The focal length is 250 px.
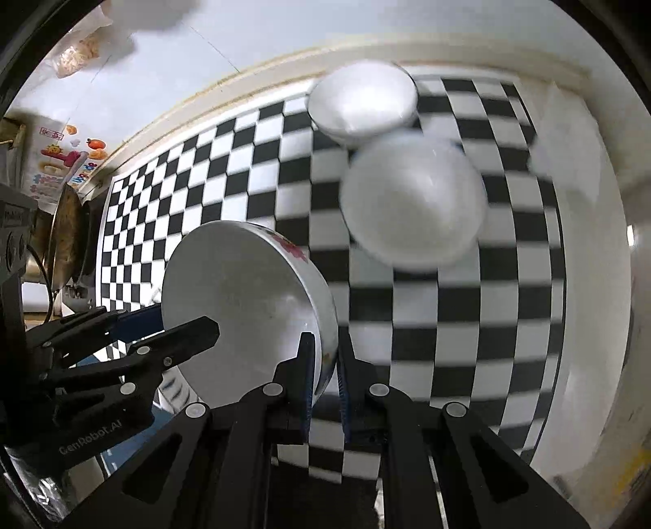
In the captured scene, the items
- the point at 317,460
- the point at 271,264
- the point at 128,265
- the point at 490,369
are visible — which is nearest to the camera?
the point at 271,264

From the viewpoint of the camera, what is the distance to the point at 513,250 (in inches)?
7.44

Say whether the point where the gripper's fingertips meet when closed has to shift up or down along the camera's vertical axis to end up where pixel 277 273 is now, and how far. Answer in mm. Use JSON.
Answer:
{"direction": "up", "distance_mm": 37}

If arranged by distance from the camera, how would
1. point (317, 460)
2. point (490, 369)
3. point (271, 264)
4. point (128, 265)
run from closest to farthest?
point (271, 264) < point (490, 369) < point (317, 460) < point (128, 265)

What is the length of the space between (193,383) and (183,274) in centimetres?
8.0

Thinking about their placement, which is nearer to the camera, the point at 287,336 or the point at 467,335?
the point at 287,336

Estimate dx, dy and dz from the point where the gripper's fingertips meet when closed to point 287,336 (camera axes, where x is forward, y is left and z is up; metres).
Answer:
(0.031, 0.025, -0.004)

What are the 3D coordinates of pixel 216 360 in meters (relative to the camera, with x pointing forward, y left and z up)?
(0.166, 0.079, -0.064)

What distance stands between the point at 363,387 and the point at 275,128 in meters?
0.312

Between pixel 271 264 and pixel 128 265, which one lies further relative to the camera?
pixel 128 265

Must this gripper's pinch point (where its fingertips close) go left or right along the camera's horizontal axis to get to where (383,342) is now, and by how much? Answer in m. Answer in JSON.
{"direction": "right", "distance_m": 0.055}

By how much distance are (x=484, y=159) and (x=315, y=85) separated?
0.209 meters

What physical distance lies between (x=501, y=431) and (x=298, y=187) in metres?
0.348

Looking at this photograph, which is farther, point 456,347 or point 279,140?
point 279,140

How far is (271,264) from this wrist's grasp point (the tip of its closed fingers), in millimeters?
59

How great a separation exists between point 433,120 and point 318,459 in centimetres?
40.6

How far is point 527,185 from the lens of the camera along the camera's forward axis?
0.590ft

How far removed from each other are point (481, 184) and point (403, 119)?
0.349ft

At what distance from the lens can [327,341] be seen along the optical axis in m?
0.111

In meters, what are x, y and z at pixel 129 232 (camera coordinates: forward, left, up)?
(0.382, 0.383, 0.082)

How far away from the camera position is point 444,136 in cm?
21.3

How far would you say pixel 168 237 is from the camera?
33.2 cm

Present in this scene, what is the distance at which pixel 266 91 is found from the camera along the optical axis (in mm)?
292

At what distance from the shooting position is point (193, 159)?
328 mm

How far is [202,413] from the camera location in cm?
6.0

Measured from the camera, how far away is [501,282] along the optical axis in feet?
0.629

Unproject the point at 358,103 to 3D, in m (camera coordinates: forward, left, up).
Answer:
(0.240, -0.041, 0.199)
